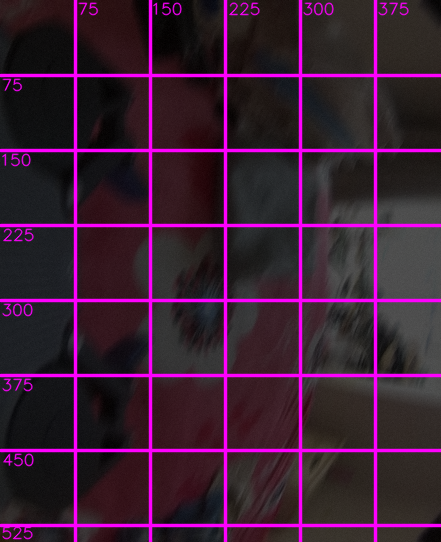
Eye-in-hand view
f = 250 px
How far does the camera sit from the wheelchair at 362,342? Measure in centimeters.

165.1 cm.

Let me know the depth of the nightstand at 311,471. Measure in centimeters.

93.7 cm.

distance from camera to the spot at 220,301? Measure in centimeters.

38.7 cm.

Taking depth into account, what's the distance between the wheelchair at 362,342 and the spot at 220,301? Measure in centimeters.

181.2 cm.

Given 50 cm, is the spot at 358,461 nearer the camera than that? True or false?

False.

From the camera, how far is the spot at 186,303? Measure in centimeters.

33.6 cm.

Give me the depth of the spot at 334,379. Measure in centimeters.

143.2 cm.

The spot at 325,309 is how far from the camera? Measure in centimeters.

67.5 cm.

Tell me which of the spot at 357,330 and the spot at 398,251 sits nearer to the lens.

The spot at 357,330.

